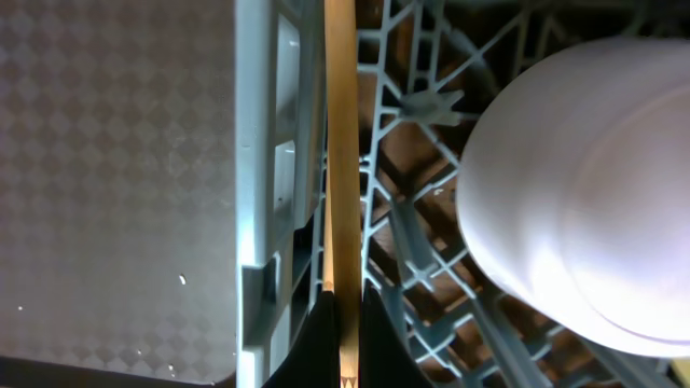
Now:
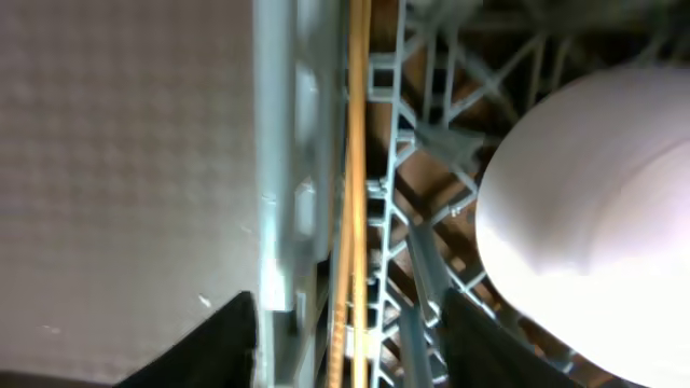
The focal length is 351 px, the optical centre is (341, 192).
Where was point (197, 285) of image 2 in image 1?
[176, 265]
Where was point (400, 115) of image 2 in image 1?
[384, 87]
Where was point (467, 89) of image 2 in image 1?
[451, 67]
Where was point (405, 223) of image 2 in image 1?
[388, 199]
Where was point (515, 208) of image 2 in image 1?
[496, 172]
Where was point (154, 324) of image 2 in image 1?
[129, 304]
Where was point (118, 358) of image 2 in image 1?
[89, 340]
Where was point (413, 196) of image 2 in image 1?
[396, 174]
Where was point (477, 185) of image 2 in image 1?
[458, 159]
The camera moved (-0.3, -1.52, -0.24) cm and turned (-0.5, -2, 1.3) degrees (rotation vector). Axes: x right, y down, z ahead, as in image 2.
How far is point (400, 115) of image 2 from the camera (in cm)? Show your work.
Match in image 1: (384, 87)
Lens distortion: small
With the camera's turn undone = (384, 87) rotated by (0.5, 2, -1.3) degrees = (394, 82)
Disparity in y = 82 - 115 = -33 px
Pixels from centre = 82 - 192 = -110 px
Depth = (focal length * move down - pixels from centre * move ahead) / disparity = (351 * (-1.52) - (-110) * (-0.24)) / (-33) = (-533.52 - 26.4) / (-33) = -559.92 / (-33) = 17.0 cm
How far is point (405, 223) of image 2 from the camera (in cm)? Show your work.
Match in image 1: (388, 199)
Lens distortion: small
With the camera's turn undone = (388, 199) rotated by (0.5, 2, -1.3) degrees = (401, 195)
Disparity in y = 195 - 223 = -28 px
Pixels from centre = 195 - 192 = 3 px
Depth = (focal length * move down - pixels from centre * move ahead) / disparity = (351 * (-1.52) - 3 * (-0.24)) / (-28) = (-533.52 - (-0.72)) / (-28) = -532.8 / (-28) = 19.0 cm
